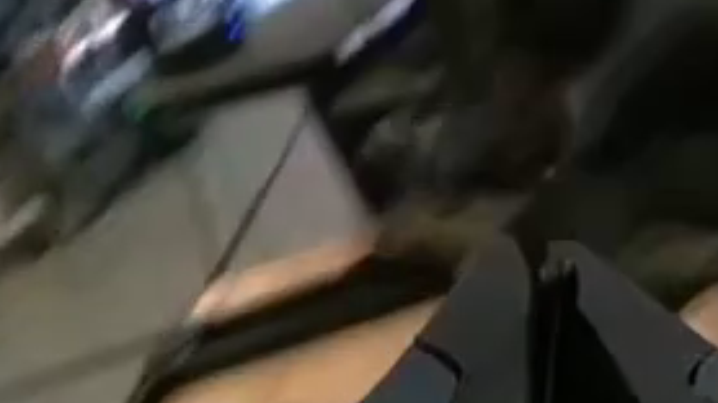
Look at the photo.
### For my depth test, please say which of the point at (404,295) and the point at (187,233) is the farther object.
The point at (187,233)

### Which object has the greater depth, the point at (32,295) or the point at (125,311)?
The point at (32,295)

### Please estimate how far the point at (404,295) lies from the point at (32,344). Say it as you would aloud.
Three hundred sixteen centimetres

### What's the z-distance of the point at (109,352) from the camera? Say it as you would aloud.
Three hundred thirteen centimetres

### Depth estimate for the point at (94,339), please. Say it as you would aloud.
Three hundred thirty centimetres

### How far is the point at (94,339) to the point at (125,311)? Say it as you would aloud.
Sixteen centimetres

